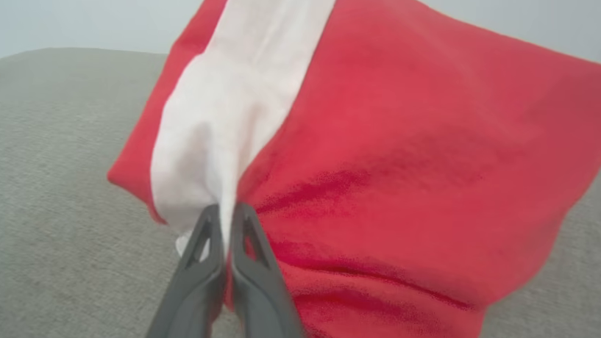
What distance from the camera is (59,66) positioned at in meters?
0.392

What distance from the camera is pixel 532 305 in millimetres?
147

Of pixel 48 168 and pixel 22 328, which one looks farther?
pixel 48 168

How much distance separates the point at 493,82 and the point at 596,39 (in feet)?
1.249

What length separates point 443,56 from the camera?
16.2 centimetres

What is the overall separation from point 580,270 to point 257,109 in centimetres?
14.8

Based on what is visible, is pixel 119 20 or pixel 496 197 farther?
pixel 119 20

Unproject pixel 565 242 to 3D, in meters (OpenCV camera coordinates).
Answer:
(0.116, 0.033, 0.172)

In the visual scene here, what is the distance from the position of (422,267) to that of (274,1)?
0.116 meters

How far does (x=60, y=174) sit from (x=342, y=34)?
0.618 ft

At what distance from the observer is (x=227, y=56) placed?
14.1 centimetres

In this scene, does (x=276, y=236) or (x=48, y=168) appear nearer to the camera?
(x=276, y=236)

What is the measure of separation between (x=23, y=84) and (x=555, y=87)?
0.438m

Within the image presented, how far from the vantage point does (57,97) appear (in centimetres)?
31.0

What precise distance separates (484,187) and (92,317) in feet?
0.544

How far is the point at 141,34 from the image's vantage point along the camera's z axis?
24.61 inches

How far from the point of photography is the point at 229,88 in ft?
0.411

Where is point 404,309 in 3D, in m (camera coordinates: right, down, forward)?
(0.033, 0.045, 0.118)

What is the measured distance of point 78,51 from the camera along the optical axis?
43.8 cm

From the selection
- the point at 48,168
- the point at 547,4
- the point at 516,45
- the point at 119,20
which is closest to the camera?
the point at 516,45

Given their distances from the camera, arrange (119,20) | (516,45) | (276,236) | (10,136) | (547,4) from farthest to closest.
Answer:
(119,20) > (547,4) > (10,136) > (516,45) > (276,236)

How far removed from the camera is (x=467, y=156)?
0.466 ft

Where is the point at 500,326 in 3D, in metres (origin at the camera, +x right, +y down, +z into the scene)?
(0.074, 0.059, 0.139)
